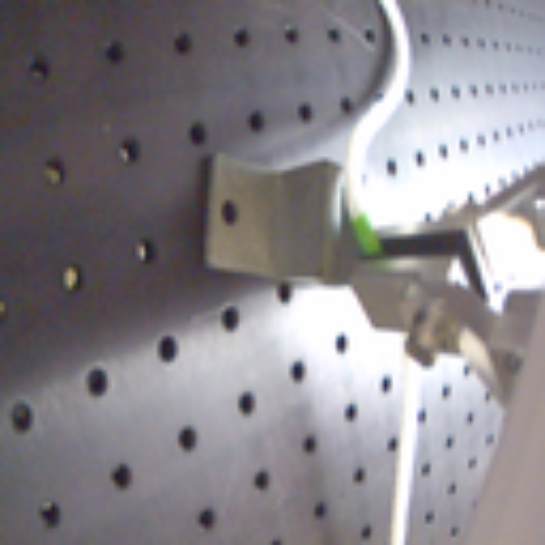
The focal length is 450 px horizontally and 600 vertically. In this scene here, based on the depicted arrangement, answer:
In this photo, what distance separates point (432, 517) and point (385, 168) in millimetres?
151

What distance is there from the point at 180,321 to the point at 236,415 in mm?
33

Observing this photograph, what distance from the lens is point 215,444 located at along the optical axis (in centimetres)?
15.0

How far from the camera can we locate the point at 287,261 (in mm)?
154

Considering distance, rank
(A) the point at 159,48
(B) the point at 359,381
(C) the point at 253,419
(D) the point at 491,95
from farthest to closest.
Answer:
(D) the point at 491,95
(B) the point at 359,381
(C) the point at 253,419
(A) the point at 159,48

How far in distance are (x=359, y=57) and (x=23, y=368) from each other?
166mm

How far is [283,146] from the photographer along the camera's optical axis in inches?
6.59

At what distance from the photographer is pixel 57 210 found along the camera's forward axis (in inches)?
4.70

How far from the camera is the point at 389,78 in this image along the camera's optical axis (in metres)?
0.20

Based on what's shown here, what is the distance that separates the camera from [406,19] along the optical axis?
0.706 feet

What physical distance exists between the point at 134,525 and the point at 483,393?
0.730 feet

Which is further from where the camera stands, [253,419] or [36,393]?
[253,419]

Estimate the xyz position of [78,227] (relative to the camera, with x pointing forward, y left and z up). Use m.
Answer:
(0.123, 0.058, 0.011)

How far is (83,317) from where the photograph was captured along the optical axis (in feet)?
0.41

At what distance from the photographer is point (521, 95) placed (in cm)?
30.5

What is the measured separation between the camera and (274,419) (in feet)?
0.54

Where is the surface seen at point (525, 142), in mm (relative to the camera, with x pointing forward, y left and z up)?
(307, -194, 78)

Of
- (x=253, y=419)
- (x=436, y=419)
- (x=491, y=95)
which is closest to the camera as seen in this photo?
(x=253, y=419)

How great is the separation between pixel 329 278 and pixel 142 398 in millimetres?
66

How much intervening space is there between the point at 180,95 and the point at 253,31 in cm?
3.7

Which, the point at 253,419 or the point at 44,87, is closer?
the point at 44,87

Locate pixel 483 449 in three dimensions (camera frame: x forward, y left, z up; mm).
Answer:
(267, -137, -86)
